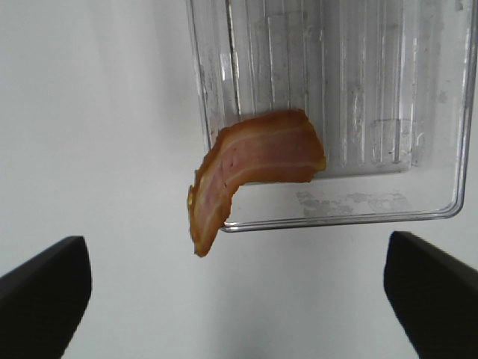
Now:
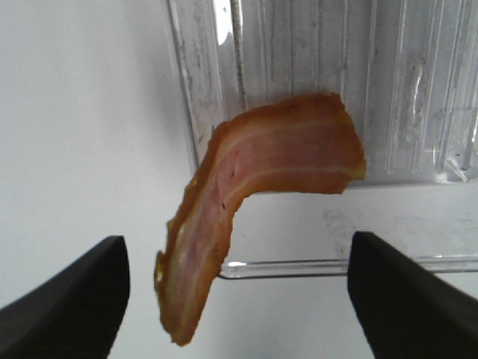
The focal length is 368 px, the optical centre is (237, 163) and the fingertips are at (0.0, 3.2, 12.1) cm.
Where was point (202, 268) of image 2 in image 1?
[213, 216]
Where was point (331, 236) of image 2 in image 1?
[301, 206]
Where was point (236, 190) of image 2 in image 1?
[234, 177]
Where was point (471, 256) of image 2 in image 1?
[395, 213]
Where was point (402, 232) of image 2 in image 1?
[350, 202]
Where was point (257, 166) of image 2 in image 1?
[249, 161]
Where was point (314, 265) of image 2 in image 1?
[288, 222]
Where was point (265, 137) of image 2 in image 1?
[254, 140]
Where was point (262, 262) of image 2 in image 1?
[252, 222]
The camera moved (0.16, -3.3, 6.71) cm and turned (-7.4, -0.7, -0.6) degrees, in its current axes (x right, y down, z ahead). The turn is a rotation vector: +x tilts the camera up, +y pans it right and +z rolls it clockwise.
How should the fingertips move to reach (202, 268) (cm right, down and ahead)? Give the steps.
Same point in image 1: (213, 216)
Lens distortion: small
Without the rotation = (213, 216) rotated by (7.4, 0.7, 0.6) degrees = (217, 168)
Shift in y = 168 - 268 = -100 px
Pixels from centre = 168 - 163 = 5 px
Depth = (focal length * move down - pixels from centre * move ahead) / shift = (368 * (-3.3) - 5 * 6.71) / (-100) = (-1214.4 - 33.55) / (-100) = -1247.95 / (-100) = 12.5 cm
Right of the camera = (x - centre x) * depth / focal length = (202 - 237) * 12.5 / 368 = -1.2 cm
Down from the camera = (y - centre y) * depth / focal length = (268 - 163) * 12.5 / 368 = 3.6 cm
From the fingertips = (right, down, depth) - fingertips = (-1.2, 3.6, 12.5) - (0.0, 3.2, 12.1) = (-1.2, 0.4, 0.4) cm
Would the fingertips close on that exact spot? yes
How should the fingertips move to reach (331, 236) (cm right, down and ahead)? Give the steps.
Same point in image 1: (301, 206)
Lens distortion: small
Without the rotation = (301, 206) rotated by (7.4, 0.7, 0.6) degrees = (305, 159)
Shift in y = 159 - 236 = -77 px
Pixels from centre = 159 - 163 = -4 px
Depth = (focal length * move down - pixels from centre * move ahead) / shift = (368 * (-3.3) - (-4) * 6.71) / (-77) = (-1214.4 - (-26.84)) / (-77) = -1187.56 / (-77) = 15.4 cm
Right of the camera = (x - centre x) * depth / focal length = (331 - 237) * 15.4 / 368 = 3.9 cm
Down from the camera = (y - centre y) * depth / focal length = (236 - 163) * 15.4 / 368 = 3.1 cm
From the fingertips = (right, down, depth) - fingertips = (3.9, 3.1, 15.4) - (0.0, 3.2, 12.1) = (3.9, -0.1, 3.3) cm
Would the fingertips close on that exact spot? no
